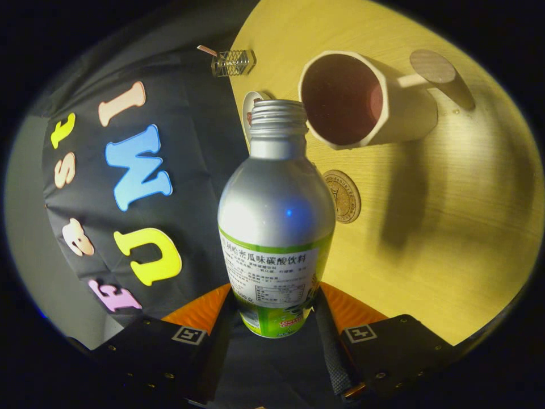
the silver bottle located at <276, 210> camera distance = 0.073 metres
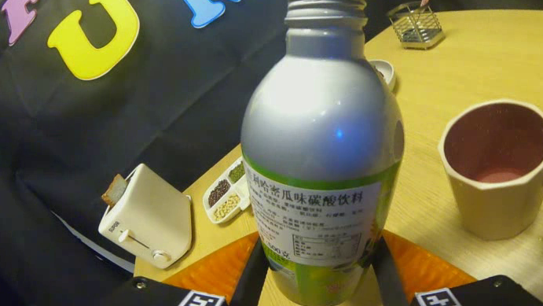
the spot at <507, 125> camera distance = 0.130 metres
